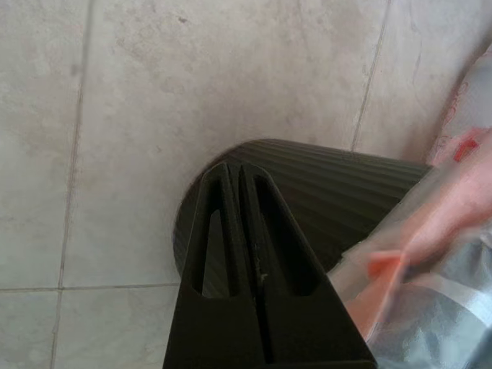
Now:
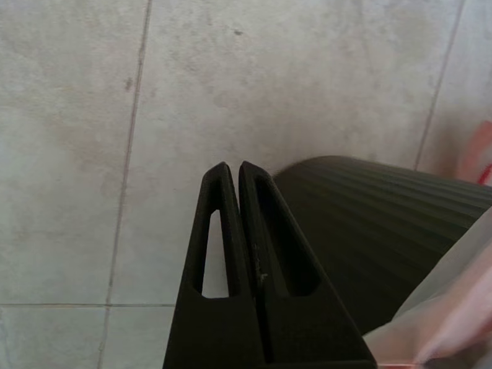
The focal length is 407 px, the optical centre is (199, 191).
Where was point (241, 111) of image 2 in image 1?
[187, 96]
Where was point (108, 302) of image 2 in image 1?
[60, 285]
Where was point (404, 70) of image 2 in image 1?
[340, 58]
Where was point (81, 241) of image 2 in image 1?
[30, 226]
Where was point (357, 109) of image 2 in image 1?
[298, 95]
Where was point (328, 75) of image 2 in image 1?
[270, 62]
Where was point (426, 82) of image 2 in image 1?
[360, 70]
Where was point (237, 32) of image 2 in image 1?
[181, 19]
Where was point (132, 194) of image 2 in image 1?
[82, 178]
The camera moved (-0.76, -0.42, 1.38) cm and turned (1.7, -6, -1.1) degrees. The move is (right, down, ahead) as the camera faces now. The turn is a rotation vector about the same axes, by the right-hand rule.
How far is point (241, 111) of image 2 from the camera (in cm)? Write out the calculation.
Match in image 1: (187, 96)
Lens distortion: small
Corrected for the turn = (187, 96) rotated by (-1.7, 6, 1.1) degrees = (231, 109)
Parallax in x = 231 − 241 = -10 px
Pixels from centre = 231 − 199 = 32 px
Depth = (focal length × move right − pixels from centre × move ahead) ÷ parallax = (407 × (-0.76) − 32 × 1.38) ÷ (-10) = (-309.32 − 44.16) ÷ (-10) = -353.48 ÷ (-10) = 35.3 cm
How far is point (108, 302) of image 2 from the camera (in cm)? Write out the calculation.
Match in image 1: (60, 285)
Lens distortion: small
Corrected for the turn = (60, 285) rotated by (-1.7, 6, 1.1) degrees = (103, 293)
Parallax in y = 293 − 302 = -9 px, too small to triangulate
Depth ≈ 36.6 cm
